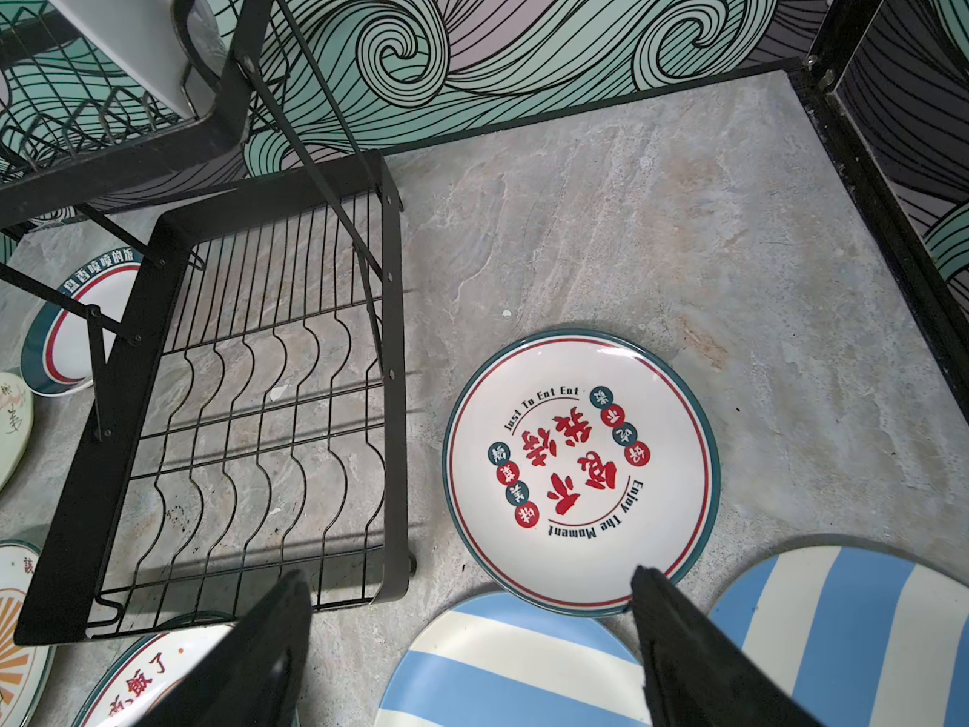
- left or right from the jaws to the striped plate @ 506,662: right
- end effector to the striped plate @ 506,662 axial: 10 cm
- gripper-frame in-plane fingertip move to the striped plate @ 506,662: 3 cm right / 21 cm down
